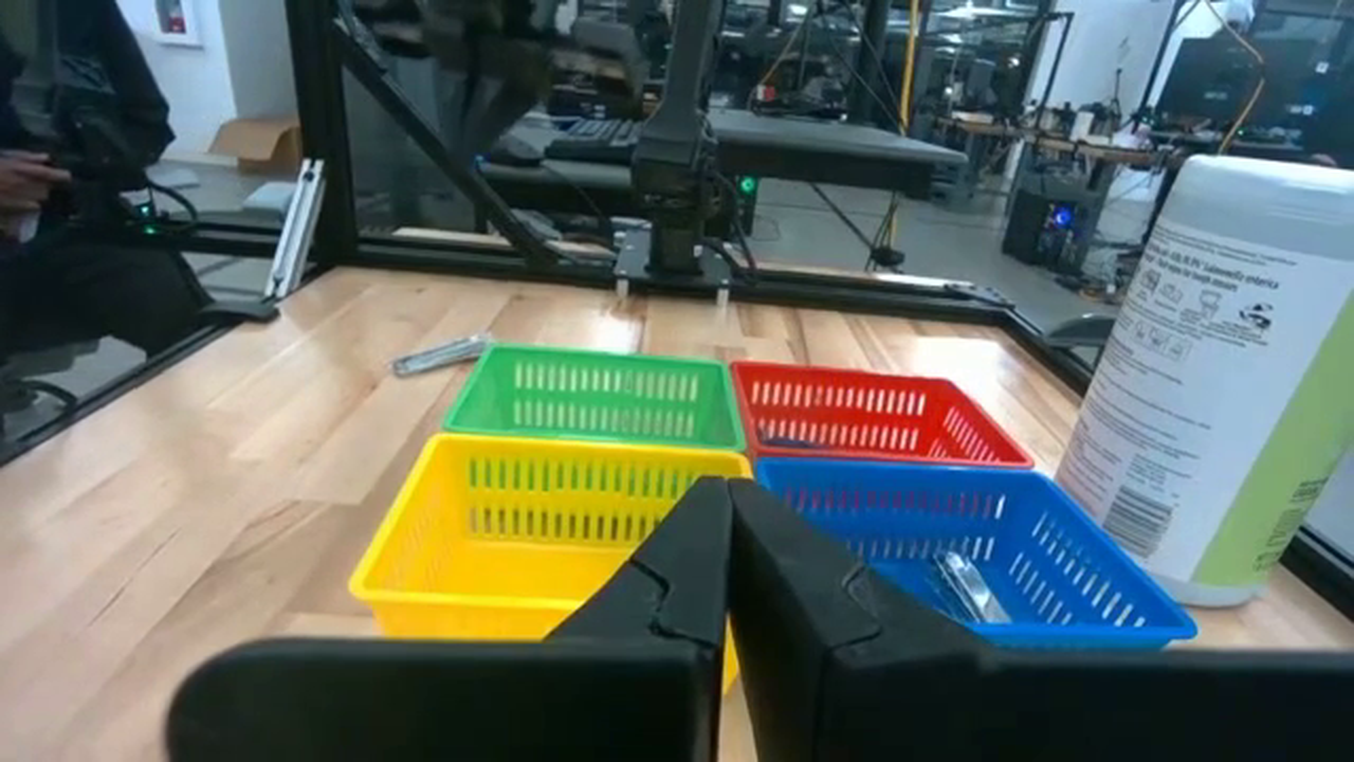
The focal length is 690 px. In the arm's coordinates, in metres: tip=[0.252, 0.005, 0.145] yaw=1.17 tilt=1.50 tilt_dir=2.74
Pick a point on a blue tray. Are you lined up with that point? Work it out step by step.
Blue tray: at (904, 511)
Spot straight below the gripper: below the image
Error right in the image: about 0.120 m
Error up in the image: about 0.199 m
Image right, in the arm's axes = (cos(yaw), sin(yaw)) = (cos(1.17), sin(1.17)) = (0.390, 0.921)
Image up, in the arm's axes = (-sin(yaw), cos(yaw)) = (-0.921, 0.390)
Move = error right * image right + error up * image up = 0.120 * (0.390, 0.921) + 0.199 * (-0.921, 0.390) = (-0.136, 0.188) m
Goal = tip + move = (0.252, 0.005) + (-0.136, 0.188) = (0.116, 0.193) m
Length of the move = sqrt((-0.136)^2 + 0.188^2) = 0.232 m
Lined up (within 0.02 m)? 0.232 >= 0.02, so no
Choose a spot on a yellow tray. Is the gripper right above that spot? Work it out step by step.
Yellow tray: at (523, 515)
Spot straight below the gripper: below the image
Error right in the image: about -0.071 m
Error up in the image: about 0.191 m
Image right, in the arm's axes = (cos(yaw), sin(yaw)) = (cos(1.17), sin(1.17)) = (0.390, 0.921)
Image up, in the arm's axes = (-sin(yaw), cos(yaw)) = (-0.921, 0.390)
Move = error right * image right + error up * image up = -0.071 * (0.390, 0.921) + 0.191 * (-0.921, 0.390) = (-0.204, 0.009) m
Goal = tip + move = (0.252, 0.005) + (-0.204, 0.009) = (0.048, 0.014) m
Length of the move = sqrt((-0.204)^2 + 0.009^2) = 0.204 m
Lined up (within 0.02 m)? 0.204 >= 0.02, so no
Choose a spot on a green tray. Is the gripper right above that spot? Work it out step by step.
Green tray: at (542, 392)
Spot straight below the gripper: below the image
Error right in the image: about -0.082 m
Error up in the image: about 0.306 m
Image right, in the arm's axes = (cos(yaw), sin(yaw)) = (cos(1.17), sin(1.17)) = (0.390, 0.921)
Image up, in the arm's axes = (-sin(yaw), cos(yaw)) = (-0.921, 0.390)
Move = error right * image right + error up * image up = -0.082 * (0.390, 0.921) + 0.306 * (-0.921, 0.390) = (-0.314, 0.044) m
Goal = tip + move = (0.252, 0.005) + (-0.314, 0.044) = (-0.062, 0.049) m
Length of the move = sqrt((-0.314)^2 + 0.044^2) = 0.317 m
Lined up (within 0.02 m)? 0.317 >= 0.02, so no
